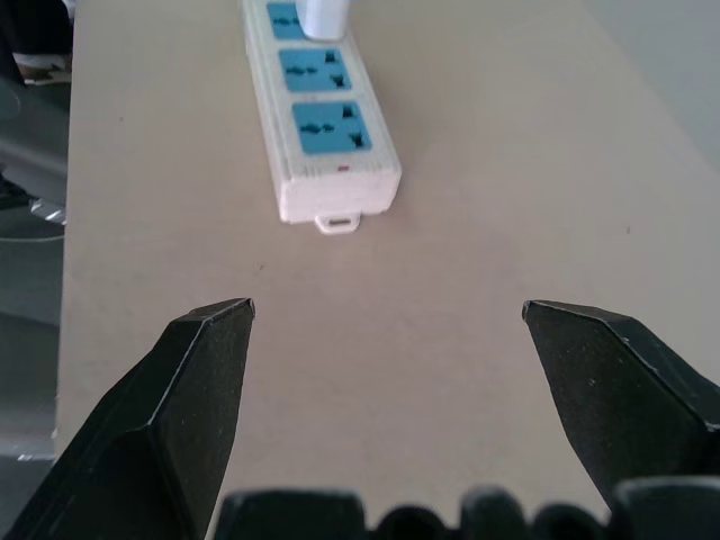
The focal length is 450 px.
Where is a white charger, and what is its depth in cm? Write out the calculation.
Location: (326, 21)
Edge pixels: (299, 20), (347, 20)
Size in the image = 347 − 299 = 48 px
True size ≈ 2.5 cm
Depth = focal length × true size ÷ size in the image = 450 × 2.5 ÷ 48 = 23.4 cm
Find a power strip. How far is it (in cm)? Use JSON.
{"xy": [335, 171], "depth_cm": 19.8}
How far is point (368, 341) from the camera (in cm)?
21.2
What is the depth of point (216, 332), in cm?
8.0
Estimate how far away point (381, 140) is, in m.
0.21
